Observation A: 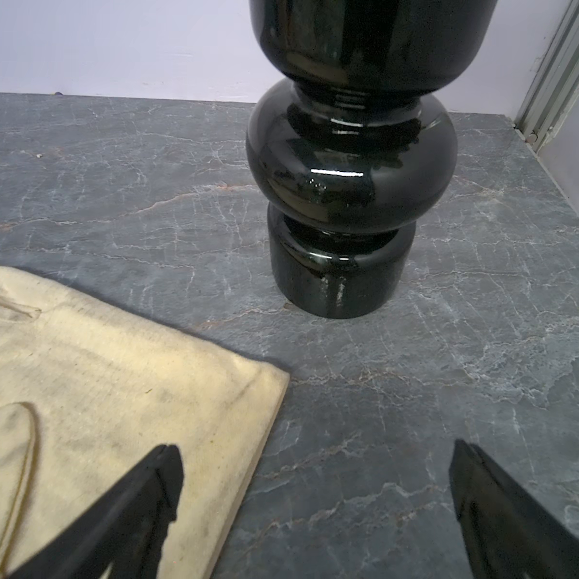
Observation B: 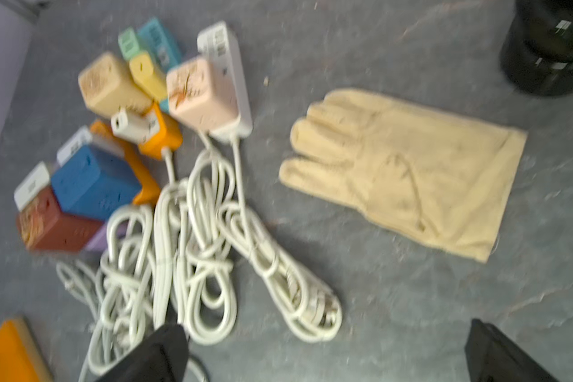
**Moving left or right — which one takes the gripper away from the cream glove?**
left

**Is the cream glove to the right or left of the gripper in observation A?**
left

